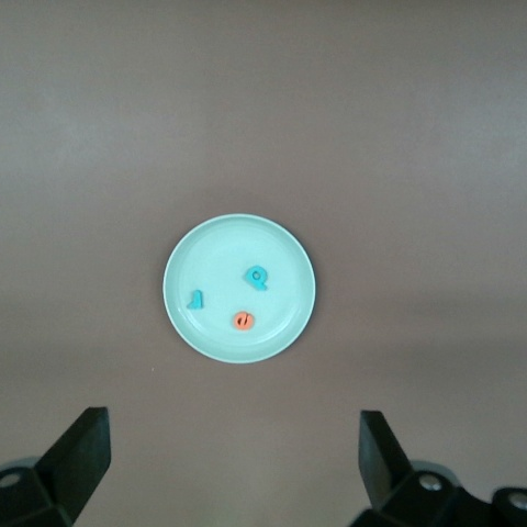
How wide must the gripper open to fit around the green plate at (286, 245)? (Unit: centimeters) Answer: Something like 19.9cm.
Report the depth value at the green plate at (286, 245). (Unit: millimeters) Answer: The green plate at (286, 245) sits about 557mm away.
